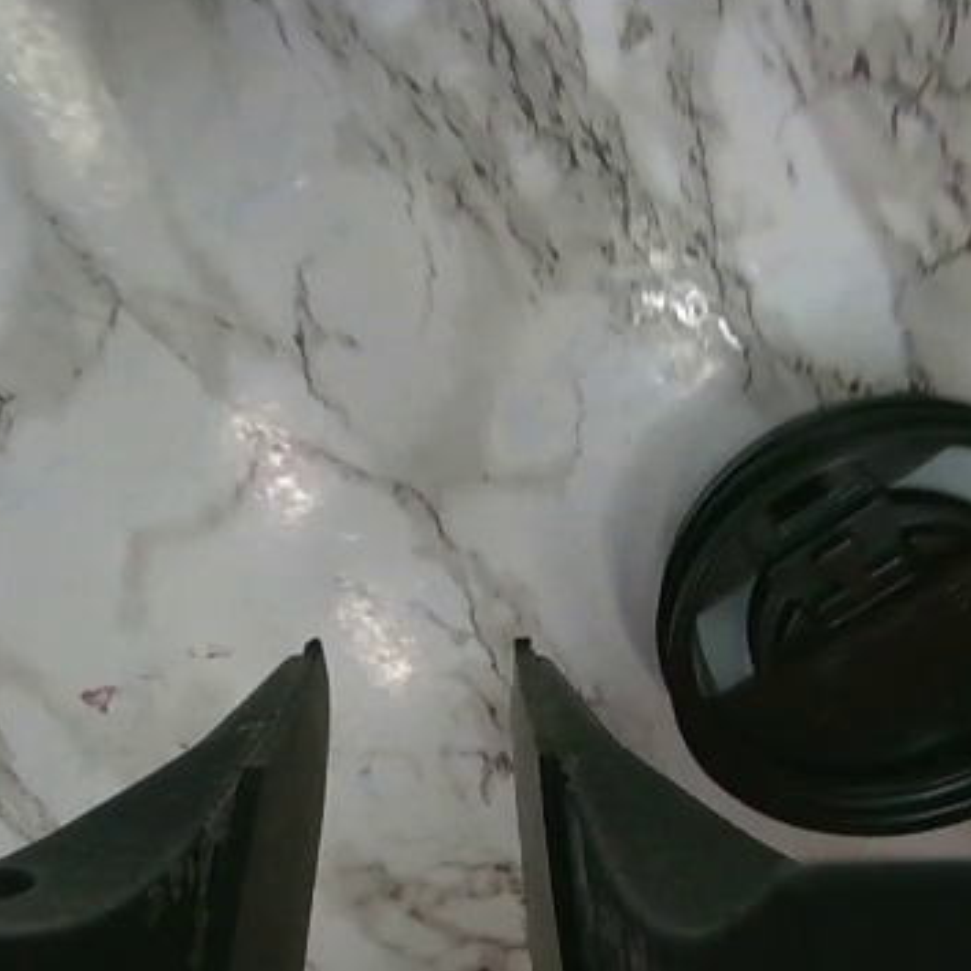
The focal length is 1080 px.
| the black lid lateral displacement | 9.8 cm right. |
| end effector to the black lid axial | 5.0 cm. |
